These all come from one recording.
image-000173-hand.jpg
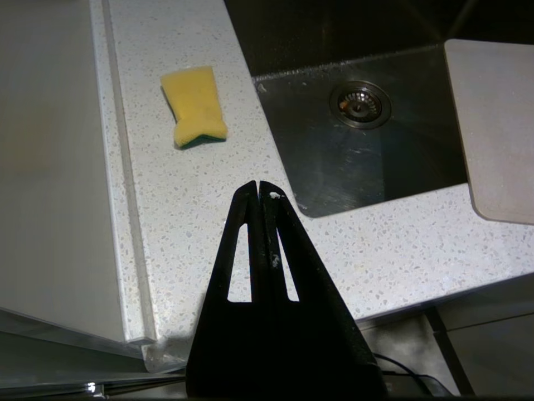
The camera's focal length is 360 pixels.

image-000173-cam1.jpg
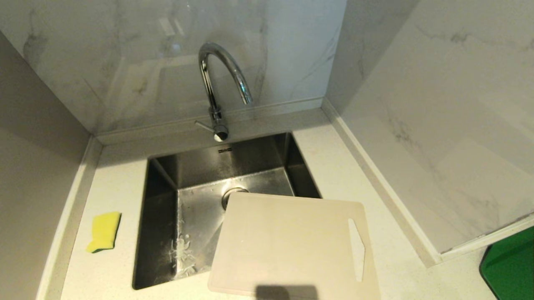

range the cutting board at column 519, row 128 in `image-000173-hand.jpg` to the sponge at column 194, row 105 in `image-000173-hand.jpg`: 14.3 inches
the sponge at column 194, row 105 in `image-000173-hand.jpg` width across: 2.0 inches
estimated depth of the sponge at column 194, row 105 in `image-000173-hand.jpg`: 15.2 inches
